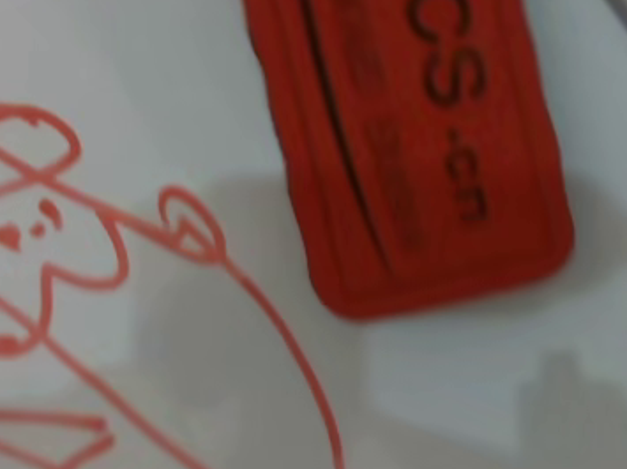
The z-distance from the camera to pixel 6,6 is 23.6 cm.
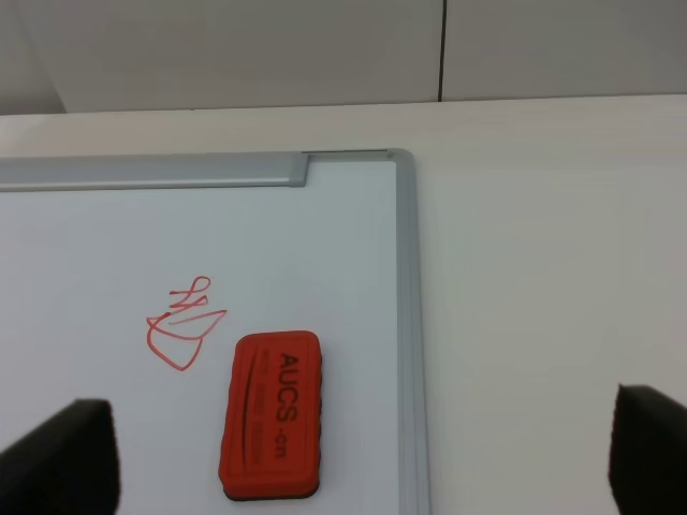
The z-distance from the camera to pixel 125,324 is 47.7 cm.
